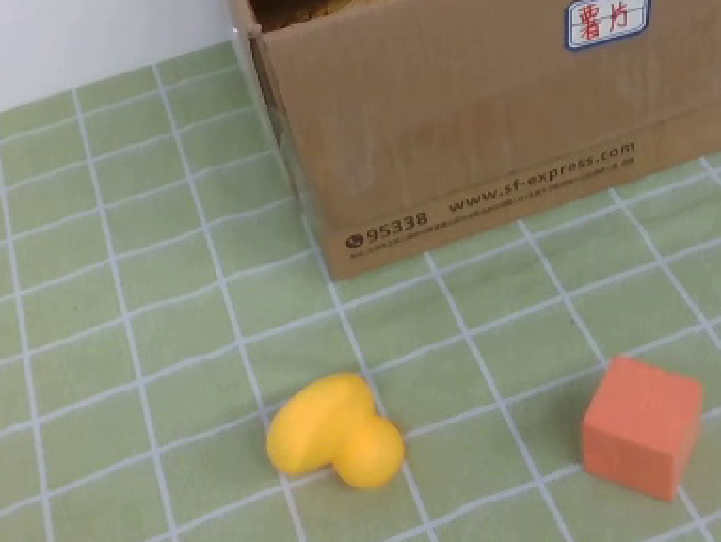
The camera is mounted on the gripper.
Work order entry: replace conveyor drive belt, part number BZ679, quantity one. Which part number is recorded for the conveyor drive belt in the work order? The recorded part number is BZ679.
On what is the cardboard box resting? On a checked cloth
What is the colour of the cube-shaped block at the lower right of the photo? Orange-red
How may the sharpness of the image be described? Slightly soft
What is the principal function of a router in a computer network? A router forwards data packets between different networks.
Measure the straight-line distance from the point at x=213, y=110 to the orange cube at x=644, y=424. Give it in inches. About 13.0 in
